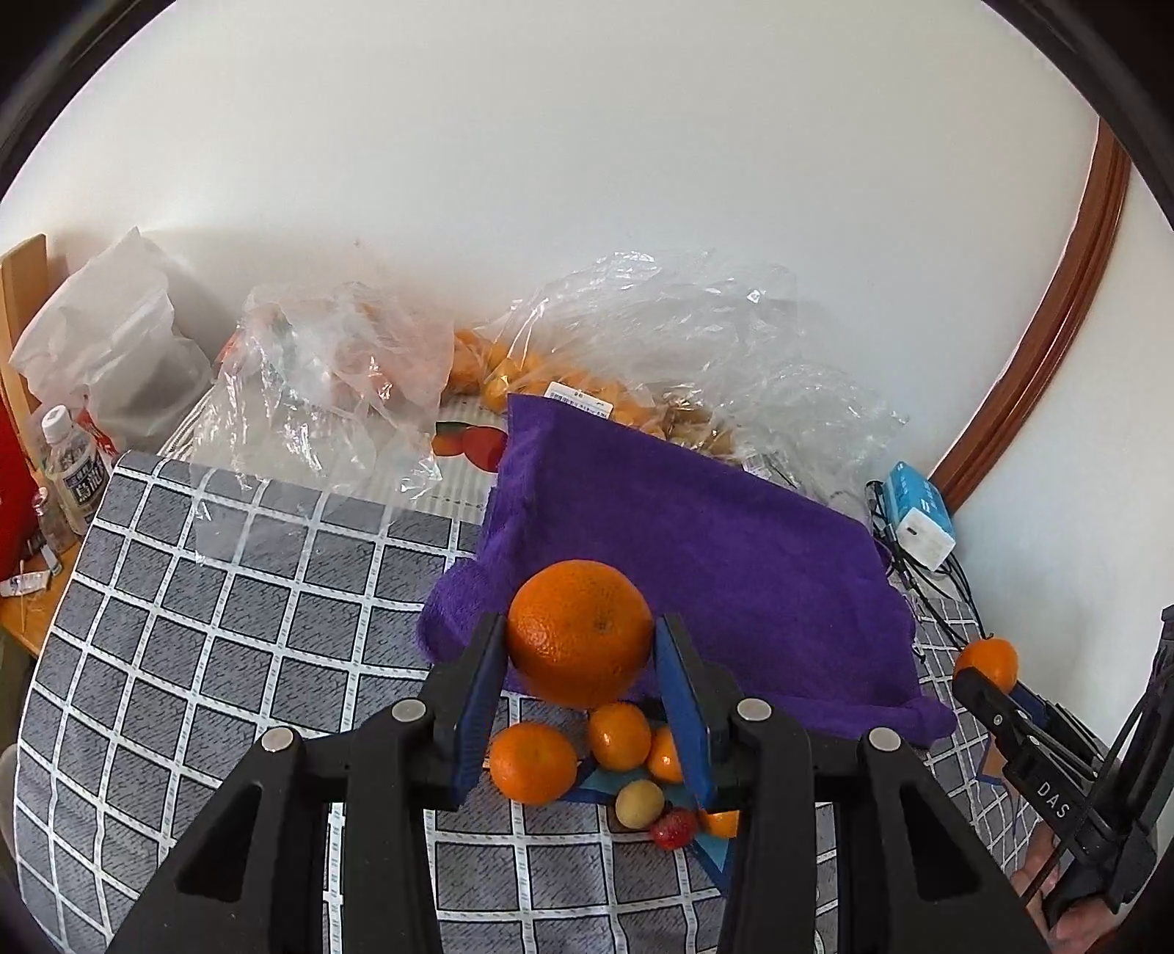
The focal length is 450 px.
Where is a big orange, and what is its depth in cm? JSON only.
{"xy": [577, 621], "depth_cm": 10.9}
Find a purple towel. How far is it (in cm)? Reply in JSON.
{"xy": [780, 591], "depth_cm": 33.0}
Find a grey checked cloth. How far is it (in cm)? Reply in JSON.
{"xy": [226, 607], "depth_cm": 18.4}
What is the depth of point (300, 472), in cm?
24.2
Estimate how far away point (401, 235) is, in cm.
34.6
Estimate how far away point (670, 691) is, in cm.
9.7
